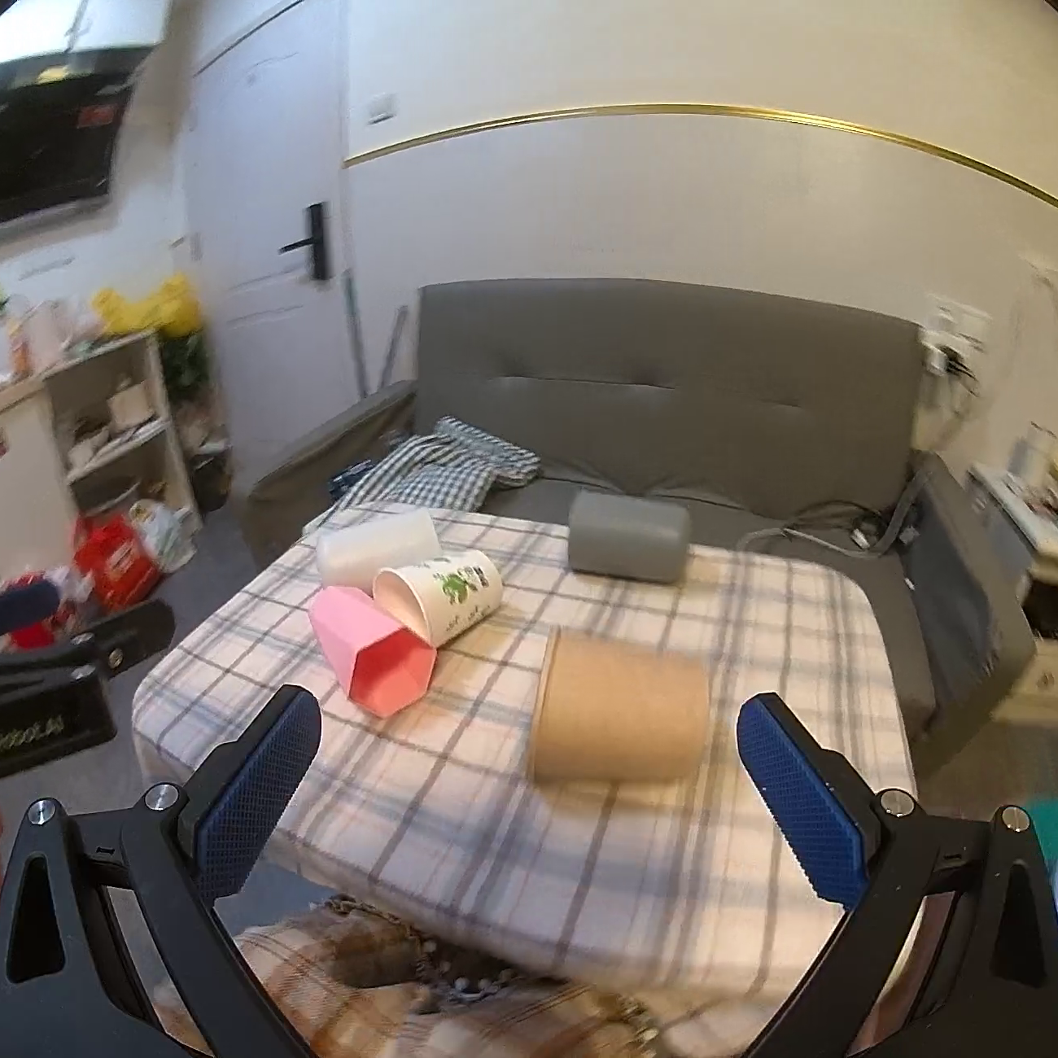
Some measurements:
(1) Which is horizontally closer to the image's right edge, the white plastic cup at 378,546 or the brown paper cup at 618,709?
Solution: The brown paper cup.
(2) With x increasing rightward in the image, would sorting the list [the brown paper cup at 618,709, the white plastic cup at 378,546] by descending x leave it unchanged?
Solution: Yes.
